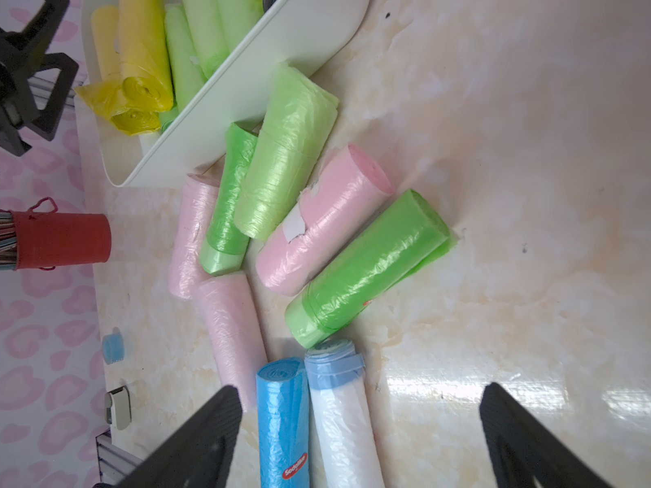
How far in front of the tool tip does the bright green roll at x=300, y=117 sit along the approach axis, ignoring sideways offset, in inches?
6.7 inches or so.
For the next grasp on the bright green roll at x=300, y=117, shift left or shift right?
Left for the bright green roll at x=300, y=117.
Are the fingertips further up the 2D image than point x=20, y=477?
Yes.
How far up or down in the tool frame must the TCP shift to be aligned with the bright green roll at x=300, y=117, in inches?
Shift 3.0 inches up.
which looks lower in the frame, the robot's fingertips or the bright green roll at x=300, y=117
The robot's fingertips are lower in the frame.
